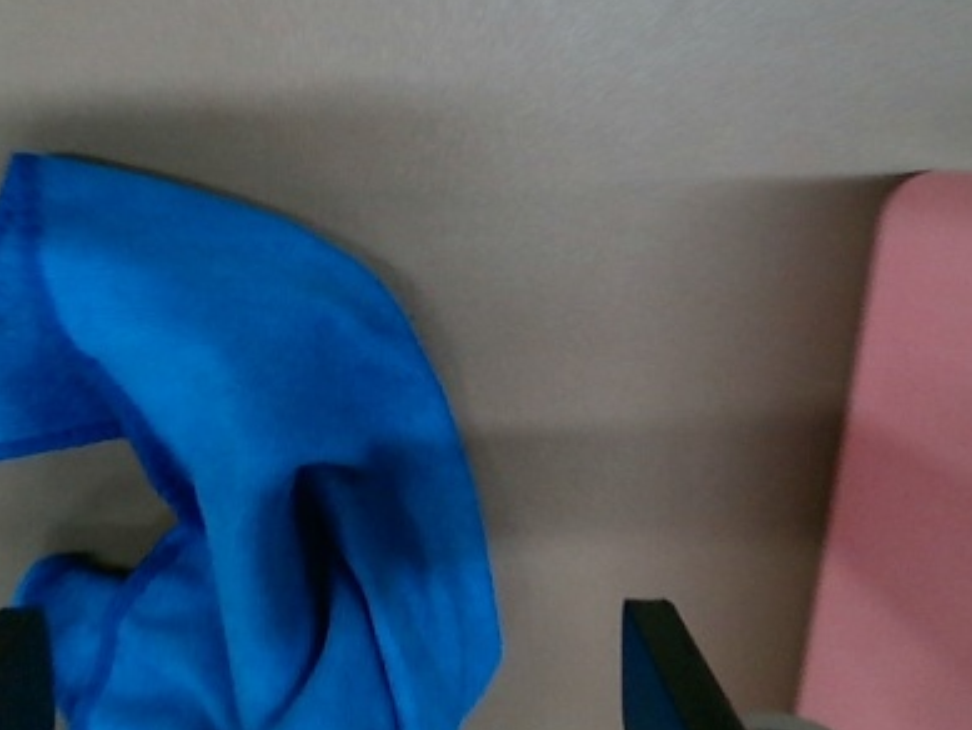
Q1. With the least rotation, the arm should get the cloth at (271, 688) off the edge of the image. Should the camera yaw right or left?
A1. Right

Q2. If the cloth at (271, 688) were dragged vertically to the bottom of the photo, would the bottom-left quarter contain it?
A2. Yes

